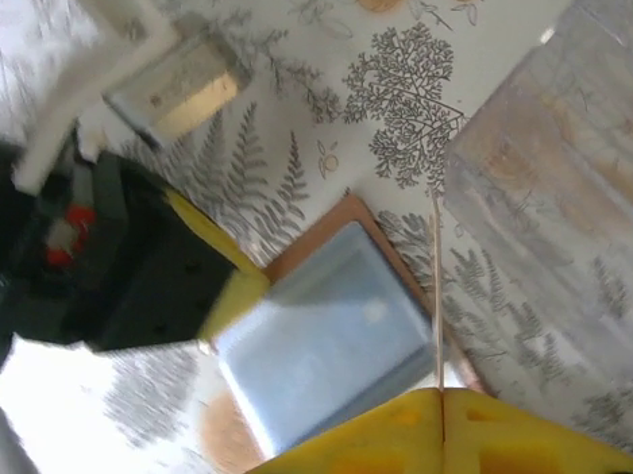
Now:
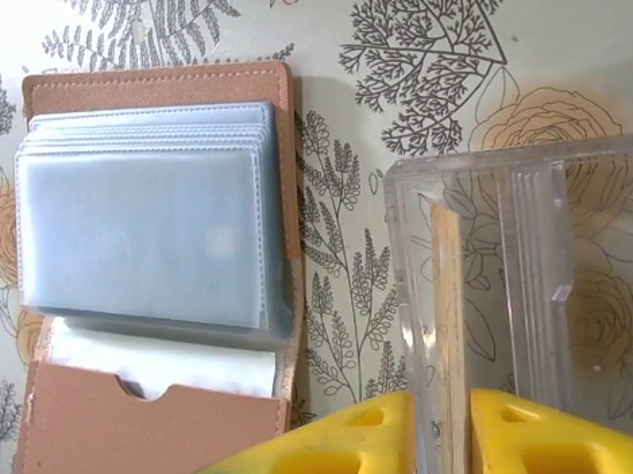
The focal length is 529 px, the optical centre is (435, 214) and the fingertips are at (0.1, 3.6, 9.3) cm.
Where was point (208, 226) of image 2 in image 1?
[362, 306]
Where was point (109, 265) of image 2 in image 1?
[313, 382]
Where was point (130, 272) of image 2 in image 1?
[329, 376]
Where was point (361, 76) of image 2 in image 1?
[395, 174]
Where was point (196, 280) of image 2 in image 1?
[373, 346]
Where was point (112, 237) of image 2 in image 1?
[305, 364]
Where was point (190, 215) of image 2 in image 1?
[348, 309]
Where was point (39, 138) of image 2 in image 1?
[226, 338]
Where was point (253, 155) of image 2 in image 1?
[364, 249]
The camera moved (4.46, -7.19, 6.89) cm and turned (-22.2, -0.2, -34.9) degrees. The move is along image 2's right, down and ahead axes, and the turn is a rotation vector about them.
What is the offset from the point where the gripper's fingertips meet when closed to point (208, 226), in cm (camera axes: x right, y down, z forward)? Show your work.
Same point in image 1: (362, 306)
Lens distortion: small
Corrected for the turn = (362, 306) rotated by (22.2, 0.2, 34.9) degrees = (384, 51)
Shift in x = 384 − 208 = 176 px
Pixels from centre = 384 − 435 = -51 px
Depth = (focal length × move right − pixels from centre × move ahead) ÷ shift = (529 × 4.46 − (-51) × 6.89) ÷ 176 = (2359.34 − (-351.39)) ÷ 176 = 2710.73 ÷ 176 = 15.4 cm
Right of the camera = (x − centre x) × depth ÷ focal length = (208 − 435) × 15.4 ÷ 529 = -6.6 cm
Down from the camera = (y − centre y) × depth ÷ focal length = (226 − 214) × 15.4 ÷ 529 = 0.3 cm
From the fingertips = (right, down, depth) − fingertips = (-6.6, 0.3, 15.4) − (0.1, 3.6, 9.3) = (-6.7, -3.3, 6.1) cm
Between the fingers? no
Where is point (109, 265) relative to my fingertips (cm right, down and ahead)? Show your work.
Same point in image 1: (313, 382)
Lens distortion: small
Corrected for the turn = (313, 382) rotated by (22.2, 0.2, 34.9) degrees = (305, 87)
Shift in x = 305 − 109 = 196 px
Pixels from centre = 305 − 435 = -130 px
Depth = (focal length × move right − pixels from centre × move ahead) ÷ shift = (529 × 4.46 − (-130) × 6.89) ÷ 196 = (2359.34 − (-895.7)) ÷ 196 = 3255.04 ÷ 196 = 16.6 cm
Right of the camera ≈ -10.4 cm
Down from the camera ≈ 1.6 cm
From the fingertips = (right, down, depth) − fingertips = (-10.4, 1.6, 16.6) − (0.1, 3.6, 9.3) = (-10.5, -2.0, 7.3) cm
Between the fingers? no
